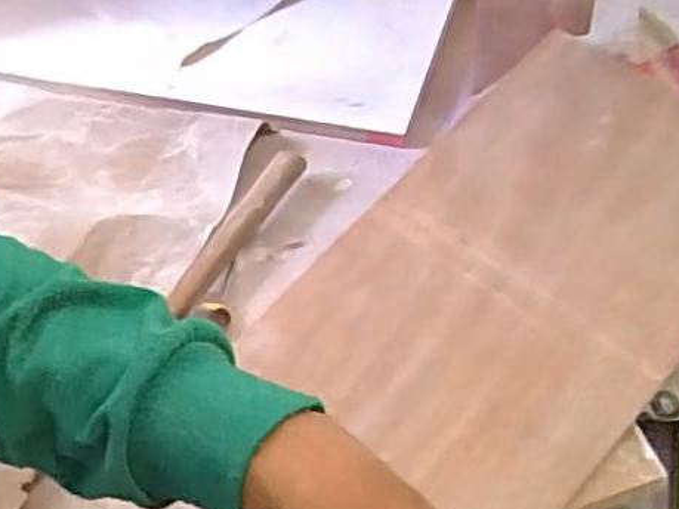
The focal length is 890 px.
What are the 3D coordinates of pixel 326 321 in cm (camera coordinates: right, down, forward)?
(-1.0, 5.0, 65.0)

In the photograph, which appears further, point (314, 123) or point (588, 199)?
point (314, 123)

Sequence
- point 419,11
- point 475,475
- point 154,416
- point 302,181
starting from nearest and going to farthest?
point 154,416
point 475,475
point 302,181
point 419,11

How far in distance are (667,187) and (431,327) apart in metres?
0.223

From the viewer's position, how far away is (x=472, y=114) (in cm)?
74.8

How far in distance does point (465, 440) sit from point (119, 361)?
32.4 centimetres

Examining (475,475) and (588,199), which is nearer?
(475,475)

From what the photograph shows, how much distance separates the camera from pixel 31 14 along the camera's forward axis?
108.5cm

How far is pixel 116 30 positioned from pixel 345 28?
0.266 meters

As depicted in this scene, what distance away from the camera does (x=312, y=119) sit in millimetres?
940

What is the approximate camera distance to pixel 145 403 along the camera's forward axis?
1.015ft

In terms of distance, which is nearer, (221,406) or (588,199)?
(221,406)

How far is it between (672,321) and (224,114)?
52.1 centimetres

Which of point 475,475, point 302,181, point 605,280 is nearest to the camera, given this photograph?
point 475,475

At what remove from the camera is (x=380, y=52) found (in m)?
1.014

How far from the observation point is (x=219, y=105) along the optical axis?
96.3 cm

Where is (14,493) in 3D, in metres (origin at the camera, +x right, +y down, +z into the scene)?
(-0.228, 0.167, 0.615)

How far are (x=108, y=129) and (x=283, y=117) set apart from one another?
0.183m

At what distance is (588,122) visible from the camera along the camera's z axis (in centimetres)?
73.2

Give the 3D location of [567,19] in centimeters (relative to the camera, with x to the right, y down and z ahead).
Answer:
(20.9, -21.5, 82.3)

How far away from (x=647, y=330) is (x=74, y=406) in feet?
1.414

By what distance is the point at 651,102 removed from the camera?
0.740 meters

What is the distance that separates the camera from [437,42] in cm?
102.7
